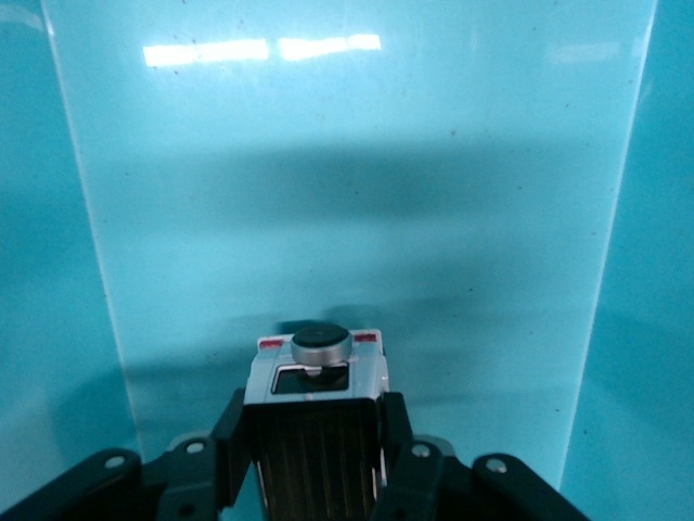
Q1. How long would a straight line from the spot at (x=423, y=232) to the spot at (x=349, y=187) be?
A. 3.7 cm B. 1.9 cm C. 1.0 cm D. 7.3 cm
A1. A.

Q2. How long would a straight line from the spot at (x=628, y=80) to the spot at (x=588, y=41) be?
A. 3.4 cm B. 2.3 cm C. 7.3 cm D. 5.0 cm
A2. B.

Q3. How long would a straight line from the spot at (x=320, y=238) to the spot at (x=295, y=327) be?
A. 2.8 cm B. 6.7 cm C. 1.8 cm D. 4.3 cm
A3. D.

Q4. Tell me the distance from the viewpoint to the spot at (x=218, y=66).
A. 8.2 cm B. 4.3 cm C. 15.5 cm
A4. C.

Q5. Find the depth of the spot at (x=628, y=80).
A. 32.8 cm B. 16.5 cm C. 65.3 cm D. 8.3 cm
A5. B.

